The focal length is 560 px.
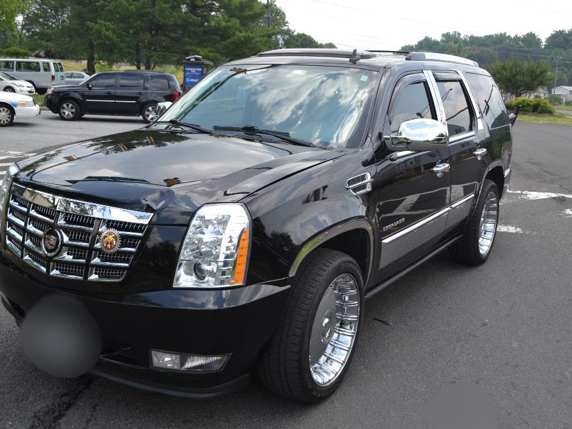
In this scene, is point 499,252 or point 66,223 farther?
point 499,252

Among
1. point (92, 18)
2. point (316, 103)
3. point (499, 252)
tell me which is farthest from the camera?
point (92, 18)

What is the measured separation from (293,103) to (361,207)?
3.33ft

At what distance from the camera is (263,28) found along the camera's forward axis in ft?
152

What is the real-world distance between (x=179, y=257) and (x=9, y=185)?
123cm

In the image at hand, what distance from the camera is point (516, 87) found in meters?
36.2

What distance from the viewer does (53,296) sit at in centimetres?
265

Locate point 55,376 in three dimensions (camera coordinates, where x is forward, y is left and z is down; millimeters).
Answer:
(3124, 1282, 905)

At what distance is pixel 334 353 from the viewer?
3265 millimetres

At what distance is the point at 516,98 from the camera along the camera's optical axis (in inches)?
1424

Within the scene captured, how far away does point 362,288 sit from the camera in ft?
10.9

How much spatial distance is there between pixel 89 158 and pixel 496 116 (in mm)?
4217

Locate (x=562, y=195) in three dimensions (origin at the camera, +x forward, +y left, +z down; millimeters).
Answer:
(9429, -4578, -307)

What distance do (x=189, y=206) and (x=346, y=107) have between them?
161cm

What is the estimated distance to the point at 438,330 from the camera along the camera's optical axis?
4.15 meters

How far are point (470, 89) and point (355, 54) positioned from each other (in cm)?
157

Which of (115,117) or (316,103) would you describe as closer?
(316,103)

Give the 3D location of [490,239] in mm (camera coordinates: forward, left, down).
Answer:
(5911, -2126, 259)

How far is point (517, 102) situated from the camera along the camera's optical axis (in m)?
33.0

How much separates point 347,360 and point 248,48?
42.7 metres

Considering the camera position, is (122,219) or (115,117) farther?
(115,117)

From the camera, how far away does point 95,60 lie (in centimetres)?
5697

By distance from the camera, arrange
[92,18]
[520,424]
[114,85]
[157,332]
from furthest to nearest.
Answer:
[92,18] > [114,85] > [520,424] > [157,332]
